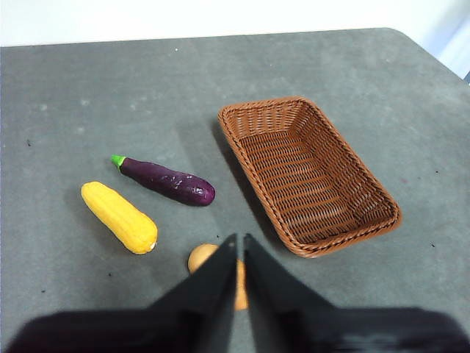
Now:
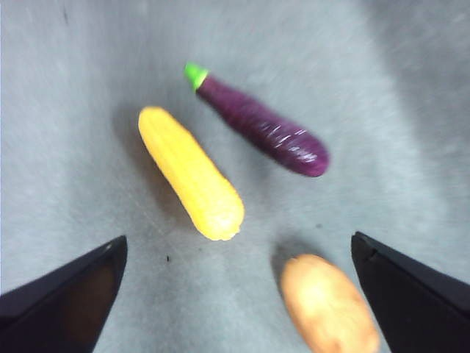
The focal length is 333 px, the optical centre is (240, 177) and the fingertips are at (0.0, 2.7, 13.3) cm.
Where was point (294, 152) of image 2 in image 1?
[188, 189]
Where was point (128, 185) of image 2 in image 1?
[78, 234]
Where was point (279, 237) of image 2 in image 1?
[188, 248]
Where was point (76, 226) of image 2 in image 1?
[42, 264]
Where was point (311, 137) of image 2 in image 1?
[197, 178]
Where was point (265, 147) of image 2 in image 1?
[170, 191]
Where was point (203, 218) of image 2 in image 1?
[128, 236]
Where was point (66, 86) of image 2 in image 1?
[31, 182]
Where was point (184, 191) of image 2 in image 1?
[114, 224]
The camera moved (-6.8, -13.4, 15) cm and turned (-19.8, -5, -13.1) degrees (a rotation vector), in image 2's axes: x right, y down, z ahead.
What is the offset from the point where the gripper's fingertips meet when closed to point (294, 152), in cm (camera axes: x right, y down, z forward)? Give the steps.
In image 1: (188, 189)
Lens distortion: small
With the camera's turn undone = (188, 189) rotated by (19.8, 5, 13.1) degrees = (228, 62)
Shift in y = 62 - 152 = -90 px
Pixels from centre = 62 - 177 = -115 px
Depth = (focal length × move down - pixels from centre × move ahead) / shift = (333 × (-13.4) - (-115) × 15) / (-90) = (-4462.2 - (-1725)) / (-90) = -2737.2 / (-90) = 30.4 cm
Right of the camera = (x - centre x) × depth / focal length = (294 - 240) × 30.4 / 333 = 4.9 cm
Down from the camera = (y - centre y) × depth / focal length = (152 - 177) × 30.4 / 333 = -2.3 cm
From the fingertips = (right, down, depth) - fingertips = (4.9, -2.3, 30.4) - (0.0, 2.7, 13.3) = (4.9, -5.0, 17.1) cm
If I closed now, would that point be between the fingertips? no
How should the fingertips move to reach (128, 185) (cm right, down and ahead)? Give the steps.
In image 1: (78, 234)
Lens distortion: small
With the camera's turn undone = (78, 234) rotated by (19.8, 5, 13.1) degrees = (114, 84)
Shift in y = 84 - 185 = -101 px
Pixels from centre = 84 - 177 = -93 px
Depth = (focal length × move down - pixels from centre × move ahead) / shift = (333 × (-13.4) - (-93) × 15) / (-101) = (-4462.2 - (-1395)) / (-101) = -3067.2 / (-101) = 30.4 cm
Right of the camera = (x - centre x) × depth / focal length = (128 - 240) × 30.4 / 333 = -10.2 cm
Down from the camera = (y - centre y) × depth / focal length = (185 - 177) × 30.4 / 333 = 0.7 cm
From the fingertips = (right, down, depth) - fingertips = (-10.2, 0.7, 30.4) - (0.0, 2.7, 13.3) = (-10.2, -2.0, 17.1) cm
If I closed now, would that point be between the fingertips? no
